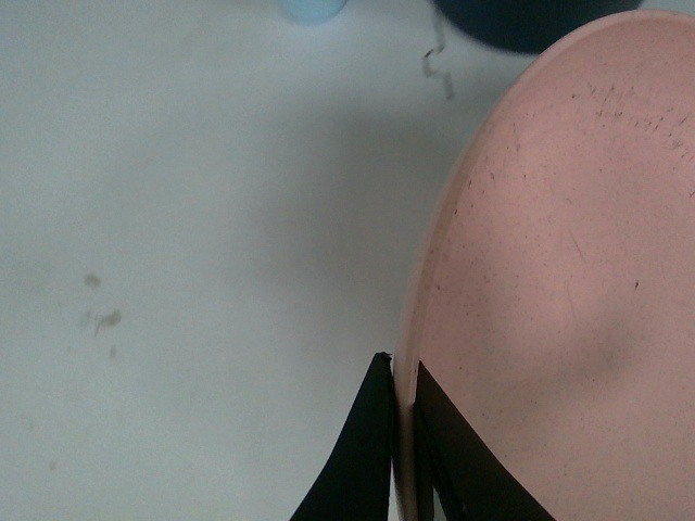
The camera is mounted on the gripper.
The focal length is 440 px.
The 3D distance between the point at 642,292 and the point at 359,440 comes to 5.2 inches.
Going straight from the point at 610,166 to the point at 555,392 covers 3.1 inches.
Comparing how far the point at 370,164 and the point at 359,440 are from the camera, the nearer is the point at 359,440.
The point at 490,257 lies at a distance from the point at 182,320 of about 8.5 inches.
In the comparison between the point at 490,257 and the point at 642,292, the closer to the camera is the point at 490,257.
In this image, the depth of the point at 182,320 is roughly 10.9 inches.
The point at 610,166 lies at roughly 5.9 inches from the camera.
